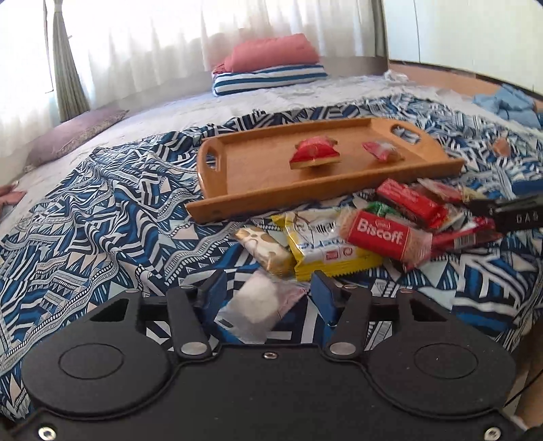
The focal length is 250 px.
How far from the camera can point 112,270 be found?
20.6cm

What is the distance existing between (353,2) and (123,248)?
2.060m

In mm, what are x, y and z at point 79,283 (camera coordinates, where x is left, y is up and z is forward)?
(199, -73, 203)

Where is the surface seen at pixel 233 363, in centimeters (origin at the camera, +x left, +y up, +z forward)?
(0.9, -3.7, 5.5)

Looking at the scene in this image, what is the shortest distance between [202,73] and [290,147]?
1.416 metres

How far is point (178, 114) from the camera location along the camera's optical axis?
3.080ft

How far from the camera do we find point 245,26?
4.457 feet

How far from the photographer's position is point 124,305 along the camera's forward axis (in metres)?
0.080

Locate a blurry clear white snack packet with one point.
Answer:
(256, 307)

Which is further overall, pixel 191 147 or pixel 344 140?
pixel 191 147

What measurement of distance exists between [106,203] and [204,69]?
1.458 m

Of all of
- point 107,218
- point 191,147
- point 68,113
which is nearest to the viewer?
point 107,218

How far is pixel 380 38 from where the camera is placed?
4.702 ft

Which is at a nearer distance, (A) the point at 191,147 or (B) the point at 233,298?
(B) the point at 233,298

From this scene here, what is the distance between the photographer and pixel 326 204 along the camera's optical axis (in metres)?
0.273

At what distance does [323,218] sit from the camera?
222 millimetres

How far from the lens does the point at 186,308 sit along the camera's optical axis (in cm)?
8.0

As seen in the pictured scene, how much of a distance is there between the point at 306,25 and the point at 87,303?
189.5cm
